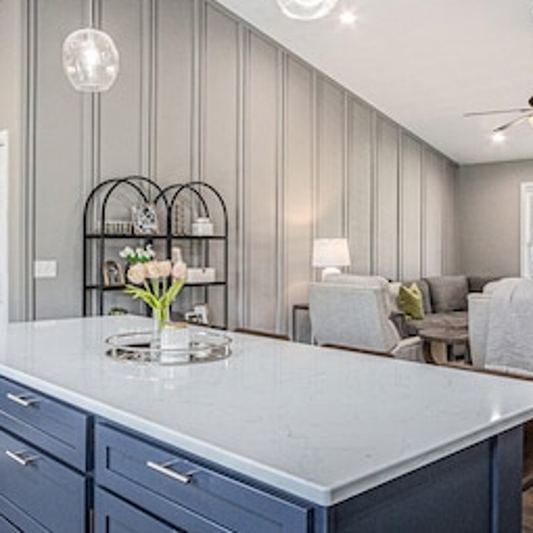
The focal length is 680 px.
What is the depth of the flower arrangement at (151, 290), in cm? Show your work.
Endpoints: (156, 253), (156, 328)
True span ≈ 25.9 cm
Apparent span = 328 − 253 = 75 px
Distance = focal length × true span / apparent span = 680 × 25.9 / 75 = 234.8 cm
